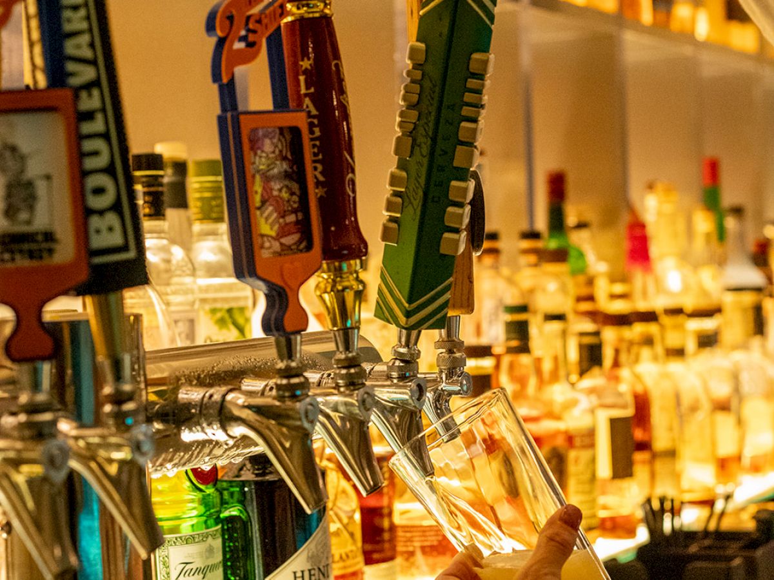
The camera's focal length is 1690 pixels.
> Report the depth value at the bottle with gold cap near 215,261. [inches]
66.0 in
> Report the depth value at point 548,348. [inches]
85.0 in
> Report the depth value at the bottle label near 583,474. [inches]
80.7 in
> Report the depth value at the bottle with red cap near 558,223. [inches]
92.3 in
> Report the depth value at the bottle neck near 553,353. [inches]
85.1 in
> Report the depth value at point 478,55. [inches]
51.6 in
